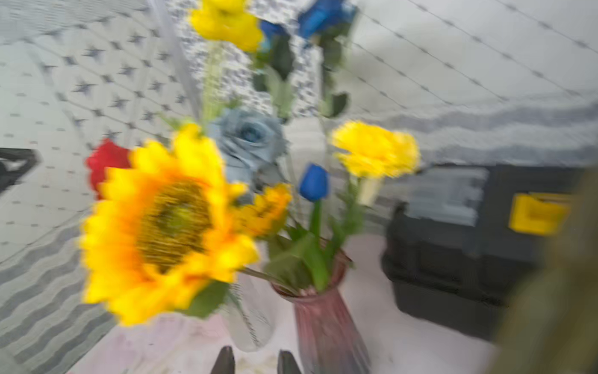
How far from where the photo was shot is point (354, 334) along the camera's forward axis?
40.1 cm

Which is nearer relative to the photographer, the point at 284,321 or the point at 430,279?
the point at 430,279

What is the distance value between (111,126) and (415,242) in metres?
0.692

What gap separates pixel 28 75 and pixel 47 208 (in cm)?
25.6

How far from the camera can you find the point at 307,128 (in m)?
0.696

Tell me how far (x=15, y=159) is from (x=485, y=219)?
1.829 ft

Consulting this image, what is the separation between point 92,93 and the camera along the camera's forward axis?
609 millimetres

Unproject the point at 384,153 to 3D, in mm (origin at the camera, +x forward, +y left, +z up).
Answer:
(246, -65, 24)

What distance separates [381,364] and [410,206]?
0.757 feet

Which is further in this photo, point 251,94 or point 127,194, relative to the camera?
point 251,94

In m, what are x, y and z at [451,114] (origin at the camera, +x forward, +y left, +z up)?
(0.531, -0.244, 0.110)

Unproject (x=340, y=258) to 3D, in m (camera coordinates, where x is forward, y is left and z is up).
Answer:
(0.353, -0.047, -0.081)

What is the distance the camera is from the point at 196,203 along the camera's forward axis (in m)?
0.136

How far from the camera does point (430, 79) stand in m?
0.520

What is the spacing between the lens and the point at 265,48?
0.393 metres

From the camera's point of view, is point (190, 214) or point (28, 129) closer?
point (190, 214)

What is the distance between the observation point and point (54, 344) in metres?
0.565

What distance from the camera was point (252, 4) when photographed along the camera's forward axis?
0.610 metres

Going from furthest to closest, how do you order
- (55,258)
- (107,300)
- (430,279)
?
(55,258) > (430,279) > (107,300)

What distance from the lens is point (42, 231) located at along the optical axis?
539 millimetres

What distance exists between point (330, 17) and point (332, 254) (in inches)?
10.02

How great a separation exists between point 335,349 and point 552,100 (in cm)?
43.3

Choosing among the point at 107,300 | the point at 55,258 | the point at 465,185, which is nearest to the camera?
the point at 107,300
